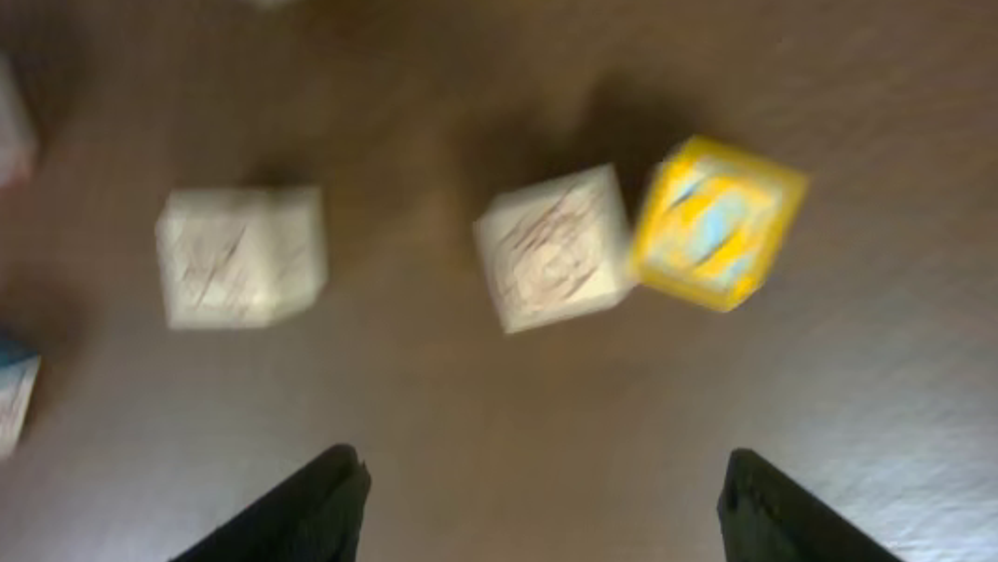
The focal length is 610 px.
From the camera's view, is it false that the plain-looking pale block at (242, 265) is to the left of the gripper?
no
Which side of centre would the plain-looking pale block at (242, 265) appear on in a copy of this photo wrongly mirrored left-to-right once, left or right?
right
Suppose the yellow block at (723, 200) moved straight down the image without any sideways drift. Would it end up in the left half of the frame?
no
